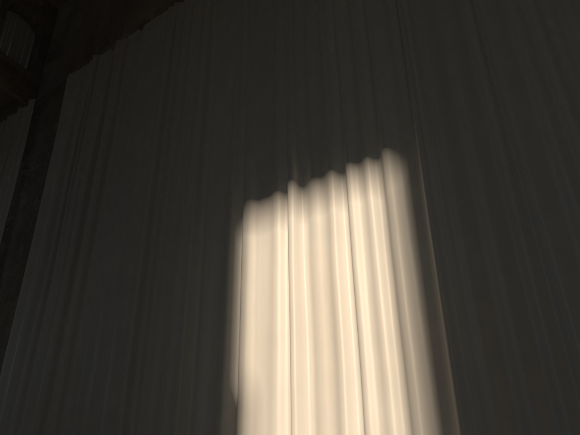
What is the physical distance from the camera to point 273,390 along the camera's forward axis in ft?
14.6

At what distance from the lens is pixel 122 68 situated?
8.73 m

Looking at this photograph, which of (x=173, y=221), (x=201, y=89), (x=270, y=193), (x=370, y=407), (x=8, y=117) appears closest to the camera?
(x=370, y=407)

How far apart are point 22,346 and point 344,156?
505 centimetres

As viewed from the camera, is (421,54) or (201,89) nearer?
(421,54)

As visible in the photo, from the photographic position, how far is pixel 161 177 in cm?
678

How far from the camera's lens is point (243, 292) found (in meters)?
5.11

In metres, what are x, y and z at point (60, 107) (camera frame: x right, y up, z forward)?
(-4.20, 1.98, 9.90)

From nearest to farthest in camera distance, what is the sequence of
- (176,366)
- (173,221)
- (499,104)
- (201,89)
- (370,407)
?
(370,407), (499,104), (176,366), (173,221), (201,89)

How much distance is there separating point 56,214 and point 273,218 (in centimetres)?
430

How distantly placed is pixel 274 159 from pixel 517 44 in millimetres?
2521

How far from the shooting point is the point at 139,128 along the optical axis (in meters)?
7.67

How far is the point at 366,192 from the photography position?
192 inches

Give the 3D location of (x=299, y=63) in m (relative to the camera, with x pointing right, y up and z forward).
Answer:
(0.11, 1.76, 6.34)

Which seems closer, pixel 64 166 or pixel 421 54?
pixel 421 54

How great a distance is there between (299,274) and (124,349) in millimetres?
2381

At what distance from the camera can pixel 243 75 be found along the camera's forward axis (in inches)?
270

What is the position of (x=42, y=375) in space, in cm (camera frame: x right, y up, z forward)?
(-316, -201, 646)

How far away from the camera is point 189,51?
784 centimetres

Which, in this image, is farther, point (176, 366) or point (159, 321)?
point (159, 321)

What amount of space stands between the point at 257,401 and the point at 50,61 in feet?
30.5

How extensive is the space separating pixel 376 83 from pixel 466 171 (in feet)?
4.94

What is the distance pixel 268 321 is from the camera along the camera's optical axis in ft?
15.9
